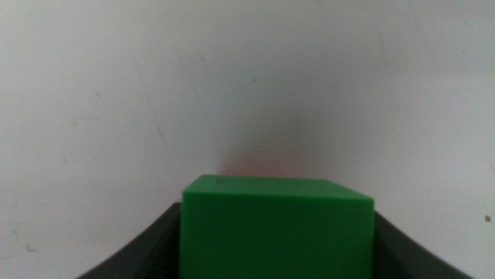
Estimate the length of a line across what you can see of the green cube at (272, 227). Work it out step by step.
True size ≈ 5.3 cm
Endpoints: (181, 227), (373, 227)
Size in pixels = 373 - 181 = 192 px
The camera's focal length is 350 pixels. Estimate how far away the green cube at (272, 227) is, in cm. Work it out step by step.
Distance from the camera = focal length · true size / size in pixels = 350 · 5.3 / 192 = 9.7 cm
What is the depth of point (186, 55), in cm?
17.8
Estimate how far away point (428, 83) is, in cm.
18.8
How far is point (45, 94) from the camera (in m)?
0.172
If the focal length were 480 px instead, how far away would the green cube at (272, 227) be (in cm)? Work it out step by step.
Distance from the camera = focal length · true size / size in pixels = 480 · 5.3 / 192 = 13.2 cm
